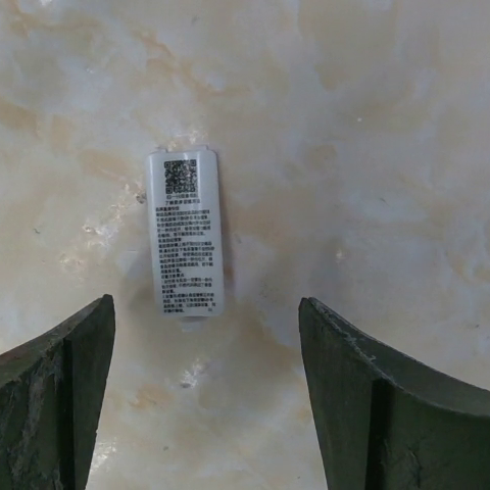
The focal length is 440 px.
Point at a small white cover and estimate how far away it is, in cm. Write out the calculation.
Location: (184, 233)
Opposite edges: (180, 152), (190, 317)
Apparent size = √((190 − 180)² + (317 − 152)²) = 165 px
Actual size ≈ 5.8 cm
Depth = focal length × actual size ÷ apparent size = 440 × 5.8 ÷ 165 = 15.5 cm
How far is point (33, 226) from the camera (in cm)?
15.5
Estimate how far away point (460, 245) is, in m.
0.148
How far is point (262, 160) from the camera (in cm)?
14.5
